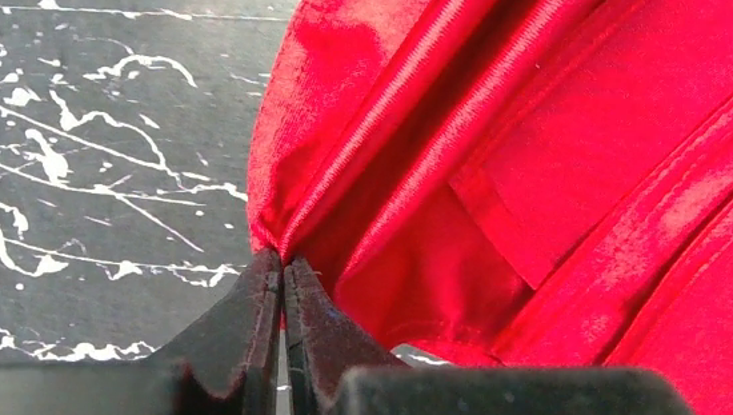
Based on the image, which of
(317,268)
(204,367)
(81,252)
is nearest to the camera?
(204,367)

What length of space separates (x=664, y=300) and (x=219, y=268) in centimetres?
13.7

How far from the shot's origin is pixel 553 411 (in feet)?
0.111

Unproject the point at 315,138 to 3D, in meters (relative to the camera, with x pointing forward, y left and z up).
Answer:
(0.136, 0.013, 0.016)

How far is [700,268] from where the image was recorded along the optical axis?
0.552 feet

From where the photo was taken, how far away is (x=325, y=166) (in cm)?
13.7

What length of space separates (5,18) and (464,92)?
6.17 inches

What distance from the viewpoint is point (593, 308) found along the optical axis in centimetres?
17.4

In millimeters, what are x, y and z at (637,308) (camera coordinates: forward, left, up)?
(174, -76, -28)

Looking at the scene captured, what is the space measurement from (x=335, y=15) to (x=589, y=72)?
0.067 m

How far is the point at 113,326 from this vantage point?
0.214 meters

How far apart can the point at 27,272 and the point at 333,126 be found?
0.153 meters

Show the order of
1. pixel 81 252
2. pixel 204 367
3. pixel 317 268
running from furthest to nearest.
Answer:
pixel 81 252 > pixel 317 268 > pixel 204 367

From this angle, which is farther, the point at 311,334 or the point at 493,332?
the point at 493,332

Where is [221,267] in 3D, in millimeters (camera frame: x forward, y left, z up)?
(200, 52, -21)

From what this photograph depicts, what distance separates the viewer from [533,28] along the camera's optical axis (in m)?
0.139

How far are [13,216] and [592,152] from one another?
0.200 m

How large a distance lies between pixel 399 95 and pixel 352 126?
13mm

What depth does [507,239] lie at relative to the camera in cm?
16.9

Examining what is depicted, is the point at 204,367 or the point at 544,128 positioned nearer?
the point at 204,367

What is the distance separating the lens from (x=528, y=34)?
0.458ft

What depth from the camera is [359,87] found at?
137mm

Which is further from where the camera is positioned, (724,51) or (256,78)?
(256,78)
